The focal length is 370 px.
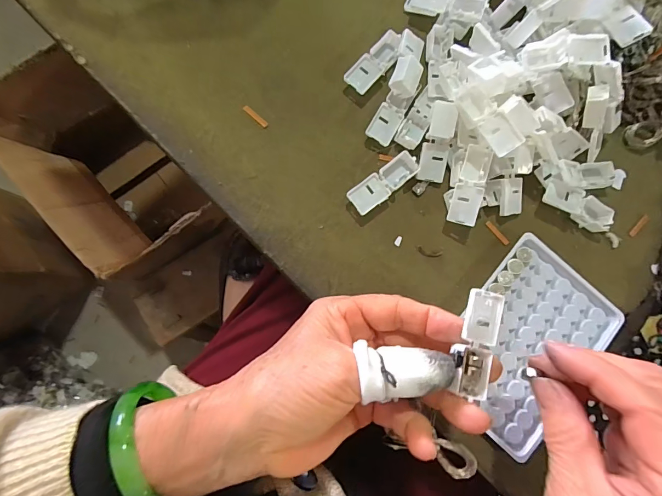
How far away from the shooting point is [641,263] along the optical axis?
286 mm

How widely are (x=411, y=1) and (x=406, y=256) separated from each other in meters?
0.200

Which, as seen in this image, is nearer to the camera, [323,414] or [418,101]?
[323,414]

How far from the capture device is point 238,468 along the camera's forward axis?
185 millimetres

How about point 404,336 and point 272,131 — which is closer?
point 404,336

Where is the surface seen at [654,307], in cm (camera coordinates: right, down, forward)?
(23.5, 4.4, 27.2)

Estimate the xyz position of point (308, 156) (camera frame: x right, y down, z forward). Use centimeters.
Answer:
(-1.7, -6.7, 27.4)

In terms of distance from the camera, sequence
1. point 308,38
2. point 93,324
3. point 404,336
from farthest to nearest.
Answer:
point 93,324
point 308,38
point 404,336

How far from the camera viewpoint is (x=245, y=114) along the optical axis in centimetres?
27.6

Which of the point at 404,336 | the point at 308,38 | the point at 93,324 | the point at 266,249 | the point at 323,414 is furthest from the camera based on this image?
the point at 93,324

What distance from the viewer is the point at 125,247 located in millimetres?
696

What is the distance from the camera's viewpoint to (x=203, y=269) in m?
0.700

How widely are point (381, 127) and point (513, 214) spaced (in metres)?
0.117

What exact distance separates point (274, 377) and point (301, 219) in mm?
121

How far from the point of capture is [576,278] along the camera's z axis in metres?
0.273

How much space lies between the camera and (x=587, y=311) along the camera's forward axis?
27.2 cm

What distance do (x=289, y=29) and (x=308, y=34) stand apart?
1.6cm

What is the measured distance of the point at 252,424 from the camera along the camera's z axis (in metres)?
0.176

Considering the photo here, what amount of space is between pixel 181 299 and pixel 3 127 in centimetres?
44.6

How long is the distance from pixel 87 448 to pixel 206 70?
0.834 ft

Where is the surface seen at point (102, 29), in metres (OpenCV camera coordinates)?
(-0.169, -0.161, 0.276)

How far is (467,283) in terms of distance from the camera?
266mm
